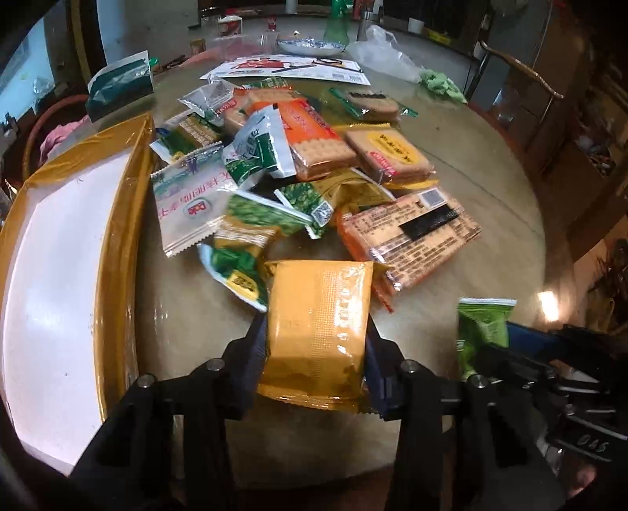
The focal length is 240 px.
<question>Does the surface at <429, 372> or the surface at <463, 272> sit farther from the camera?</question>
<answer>the surface at <463, 272></answer>
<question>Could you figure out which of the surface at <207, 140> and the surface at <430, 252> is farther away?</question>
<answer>the surface at <207, 140></answer>
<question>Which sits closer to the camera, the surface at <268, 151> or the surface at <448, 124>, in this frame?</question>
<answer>the surface at <268, 151></answer>
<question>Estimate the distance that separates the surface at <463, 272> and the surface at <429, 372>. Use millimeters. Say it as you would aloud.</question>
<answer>one hundred sixty millimetres</answer>
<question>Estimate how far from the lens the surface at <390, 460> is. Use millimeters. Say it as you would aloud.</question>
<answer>one hundred sixteen millimetres</answer>
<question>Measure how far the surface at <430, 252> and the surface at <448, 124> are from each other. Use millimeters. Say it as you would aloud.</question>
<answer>three hundred sixty-nine millimetres</answer>
